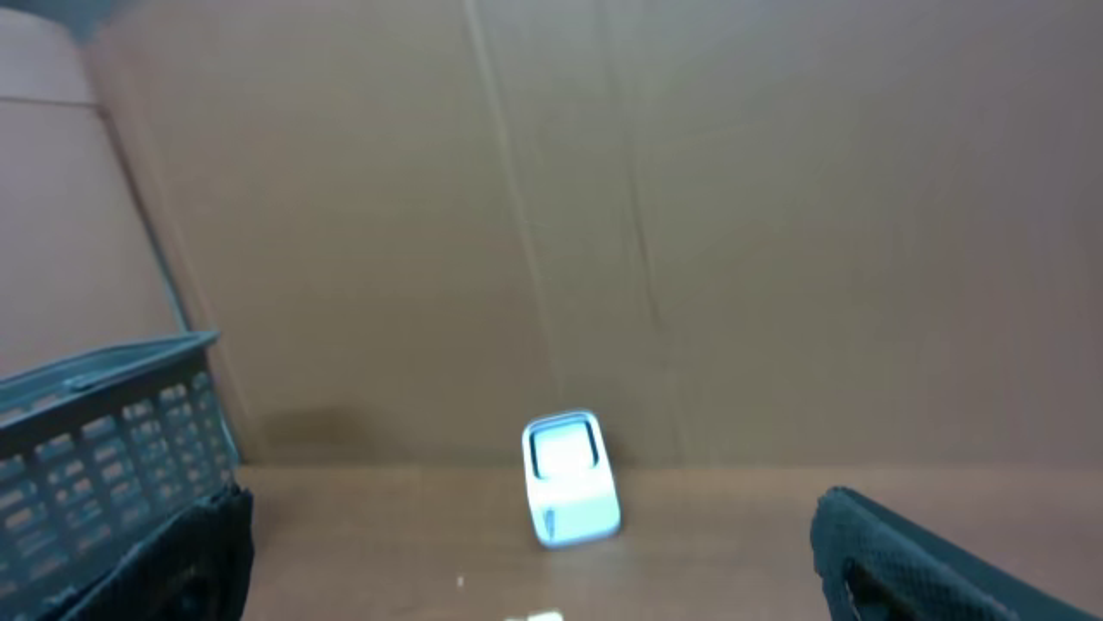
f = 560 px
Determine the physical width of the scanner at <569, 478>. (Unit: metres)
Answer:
From the image, the width of the scanner at <569, 478> is estimated at 0.09 metres.
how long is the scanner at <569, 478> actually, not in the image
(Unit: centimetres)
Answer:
Lengthwise, the scanner at <569, 478> comes in at around 14 centimetres.
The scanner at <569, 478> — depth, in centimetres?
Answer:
The scanner at <569, 478> sits 58 centimetres from the camera.
